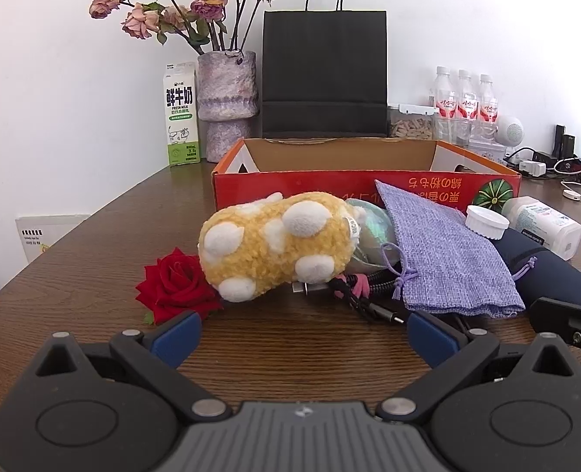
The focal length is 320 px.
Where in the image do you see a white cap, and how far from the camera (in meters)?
(486, 222), 0.231 meters

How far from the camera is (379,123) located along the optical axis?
0.610 metres

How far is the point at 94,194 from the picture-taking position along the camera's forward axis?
83.5 cm

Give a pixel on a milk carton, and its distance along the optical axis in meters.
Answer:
[180,114], 0.643 meters

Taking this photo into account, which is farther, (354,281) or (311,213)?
(354,281)

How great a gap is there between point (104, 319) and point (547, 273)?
33.3 cm

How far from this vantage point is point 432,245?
20.7 cm

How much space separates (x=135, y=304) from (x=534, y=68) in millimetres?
998

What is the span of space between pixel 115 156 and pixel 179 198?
482mm

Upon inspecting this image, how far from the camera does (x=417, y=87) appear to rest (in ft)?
2.201

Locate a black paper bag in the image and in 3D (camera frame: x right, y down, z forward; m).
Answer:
(324, 73), at (0.064, -0.322, 0.584)

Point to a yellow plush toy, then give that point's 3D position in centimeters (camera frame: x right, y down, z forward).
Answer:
(269, 246), at (-1.2, 0.6, 18.4)

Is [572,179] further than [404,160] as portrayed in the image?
Yes

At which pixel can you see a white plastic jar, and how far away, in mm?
(544, 225), 245 mm

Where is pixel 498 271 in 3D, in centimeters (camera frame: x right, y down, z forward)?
(14.6, 2.6, 19.4)

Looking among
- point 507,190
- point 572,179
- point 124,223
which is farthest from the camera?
point 572,179

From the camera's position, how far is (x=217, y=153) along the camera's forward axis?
668 millimetres

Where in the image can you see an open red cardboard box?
(299, 188)

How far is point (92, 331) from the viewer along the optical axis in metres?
0.193

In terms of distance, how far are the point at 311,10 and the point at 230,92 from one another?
279 mm

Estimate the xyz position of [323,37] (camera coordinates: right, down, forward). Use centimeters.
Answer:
(6.2, -39.4, 55.7)

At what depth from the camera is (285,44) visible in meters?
0.568

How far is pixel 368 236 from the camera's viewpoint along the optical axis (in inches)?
8.65
